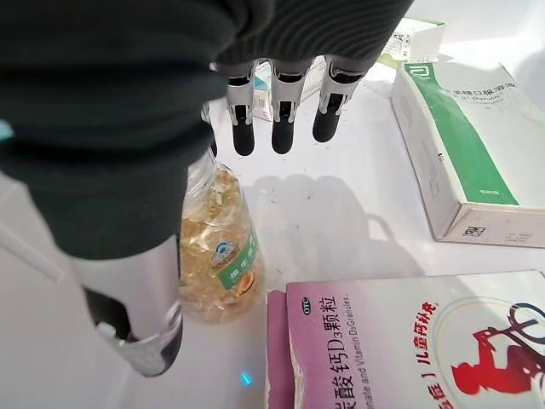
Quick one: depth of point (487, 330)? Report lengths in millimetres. 109mm
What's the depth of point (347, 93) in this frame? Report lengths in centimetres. 12.2cm
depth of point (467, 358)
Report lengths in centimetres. 10.3cm
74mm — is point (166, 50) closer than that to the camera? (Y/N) Y
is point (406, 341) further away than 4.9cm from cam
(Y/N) Y
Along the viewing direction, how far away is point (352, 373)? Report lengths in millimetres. 103mm
